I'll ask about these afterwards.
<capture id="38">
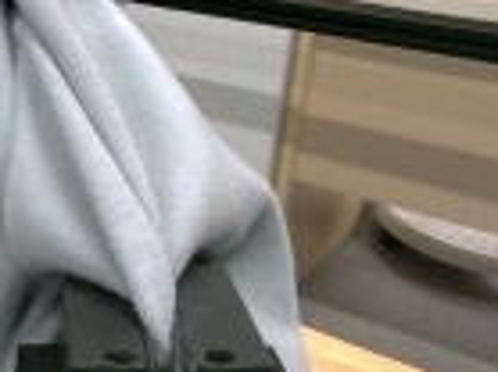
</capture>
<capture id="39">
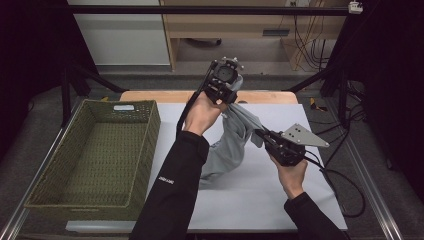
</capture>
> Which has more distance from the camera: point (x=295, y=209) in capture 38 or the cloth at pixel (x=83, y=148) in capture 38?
Point (x=295, y=209) in capture 38
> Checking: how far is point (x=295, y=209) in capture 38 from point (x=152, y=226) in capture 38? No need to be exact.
Approx. 1.6 m
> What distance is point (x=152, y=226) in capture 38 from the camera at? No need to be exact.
Approx. 0.1 m
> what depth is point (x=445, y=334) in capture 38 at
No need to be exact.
Approx. 1.7 m
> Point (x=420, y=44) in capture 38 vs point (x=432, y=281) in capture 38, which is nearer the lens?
Point (x=420, y=44) in capture 38
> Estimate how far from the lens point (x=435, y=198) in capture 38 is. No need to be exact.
Approx. 1.5 m
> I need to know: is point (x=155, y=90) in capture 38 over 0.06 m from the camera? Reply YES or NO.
YES
